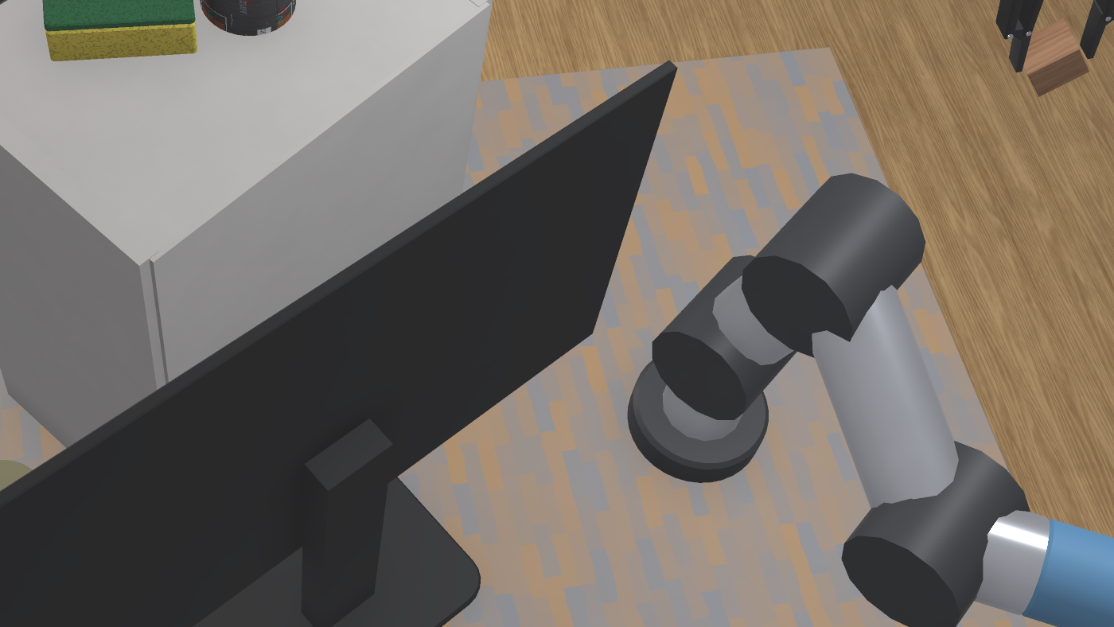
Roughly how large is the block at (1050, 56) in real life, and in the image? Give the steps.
Physical size: about 4.8 cm
Opposite edges: (1038, 31), (1064, 84)
Size in pixels = sqrt((1064 - 1038)^2 + (84 - 31)^2) = 59 px
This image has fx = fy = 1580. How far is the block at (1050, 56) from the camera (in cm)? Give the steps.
Distance = focal length * physical size / size in pixels = 1580 * 4.8 / 59 = 128.5 cm
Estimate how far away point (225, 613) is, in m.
1.26
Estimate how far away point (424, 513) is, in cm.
132.9
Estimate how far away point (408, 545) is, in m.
1.31
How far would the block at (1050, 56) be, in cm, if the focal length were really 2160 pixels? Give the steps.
Distance = focal length * physical size / size in pixels = 2160 * 4.8 / 59 = 175.7 cm
